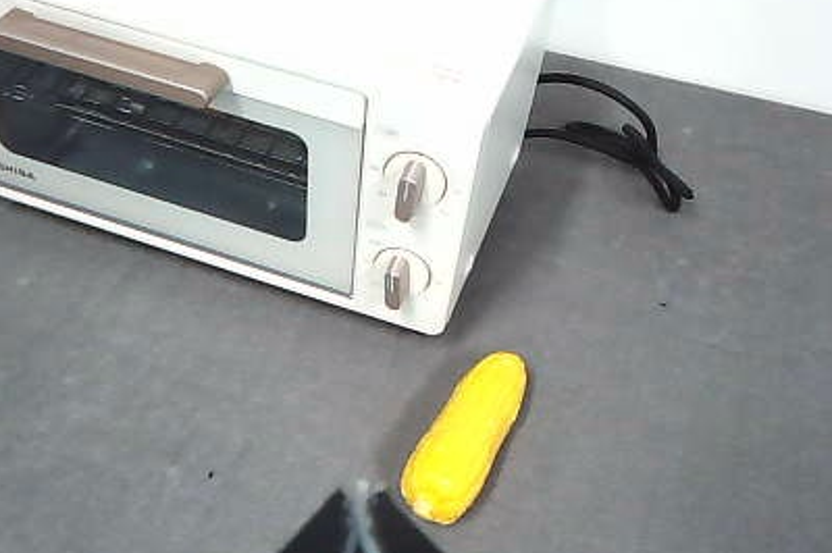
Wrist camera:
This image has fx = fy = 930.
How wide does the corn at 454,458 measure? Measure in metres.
0.039 metres.
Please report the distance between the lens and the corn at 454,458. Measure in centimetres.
53.7 centimetres.
